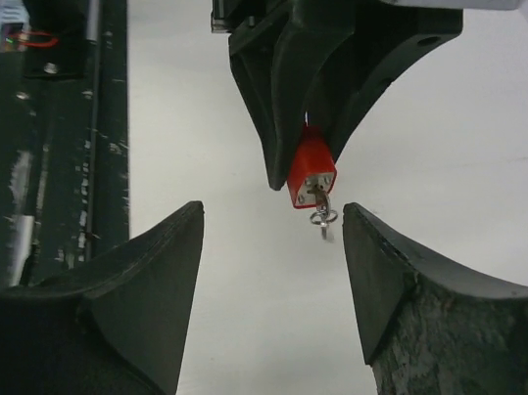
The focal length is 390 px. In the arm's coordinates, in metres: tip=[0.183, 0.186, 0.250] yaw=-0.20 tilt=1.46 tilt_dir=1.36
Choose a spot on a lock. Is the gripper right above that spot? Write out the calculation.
Lock: at (311, 175)
Spot straight below the gripper: (240, 330)
Offset right in the picture ~ 0.021 m
Offset up in the picture ~ 0.029 m
Picture right, in the arm's axes = (cos(yaw), sin(yaw)) = (cos(-0.20), sin(-0.20)) = (0.980, -0.199)
Picture up, in the arm's axes = (-sin(yaw), cos(yaw)) = (0.199, 0.980)
Move = offset right * picture right + offset up * picture up = 0.021 * (0.980, -0.199) + 0.029 * (0.199, 0.980) = (0.026, 0.024) m
New position = tip + move = (0.183, 0.186) + (0.026, 0.024) = (0.209, 0.210) m
Length of the move = sqrt(0.026**2 + 0.024**2) = 0.035 m
Lined up (within 0.02 m)? 0.035 >= 0.02, so no
